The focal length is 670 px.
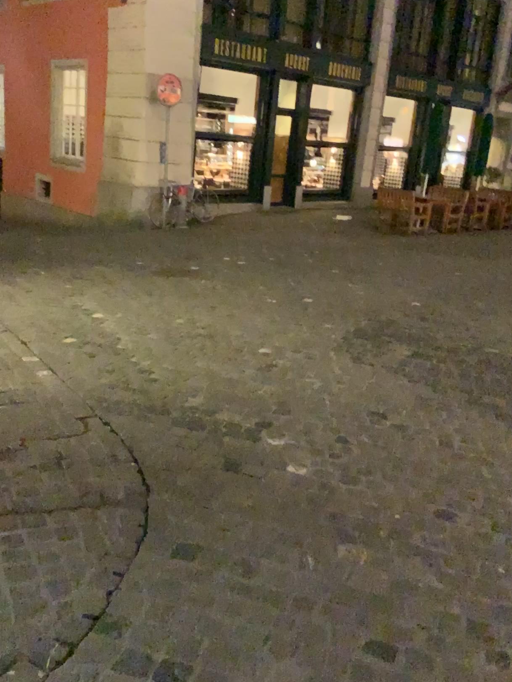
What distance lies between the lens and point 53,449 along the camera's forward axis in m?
2.89

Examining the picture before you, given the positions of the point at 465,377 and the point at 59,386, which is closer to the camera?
the point at 59,386

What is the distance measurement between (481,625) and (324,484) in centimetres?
91

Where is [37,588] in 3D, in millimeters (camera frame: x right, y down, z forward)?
(-650, 736, 2003)

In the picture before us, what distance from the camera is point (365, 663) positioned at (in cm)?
183

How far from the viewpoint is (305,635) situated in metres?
1.91

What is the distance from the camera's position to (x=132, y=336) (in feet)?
15.8

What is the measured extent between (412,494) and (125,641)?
1.39 metres

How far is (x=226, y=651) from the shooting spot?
182 centimetres

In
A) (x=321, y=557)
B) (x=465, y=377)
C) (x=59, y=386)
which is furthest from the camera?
(x=465, y=377)

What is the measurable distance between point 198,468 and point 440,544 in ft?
3.35

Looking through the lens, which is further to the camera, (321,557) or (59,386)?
(59,386)

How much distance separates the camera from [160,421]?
335 cm

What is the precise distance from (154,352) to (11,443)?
168 cm

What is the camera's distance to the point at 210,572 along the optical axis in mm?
2163

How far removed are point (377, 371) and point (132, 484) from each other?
2175 millimetres

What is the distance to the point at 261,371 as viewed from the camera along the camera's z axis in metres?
4.26

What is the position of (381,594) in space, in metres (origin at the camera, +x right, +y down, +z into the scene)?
(0.39, 0.79, 2.12)

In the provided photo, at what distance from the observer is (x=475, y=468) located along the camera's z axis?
3.05 metres

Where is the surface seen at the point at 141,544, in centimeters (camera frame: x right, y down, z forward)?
(-39, 69, 228)

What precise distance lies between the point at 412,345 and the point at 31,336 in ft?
9.02

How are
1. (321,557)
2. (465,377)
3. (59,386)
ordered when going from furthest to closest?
(465,377)
(59,386)
(321,557)
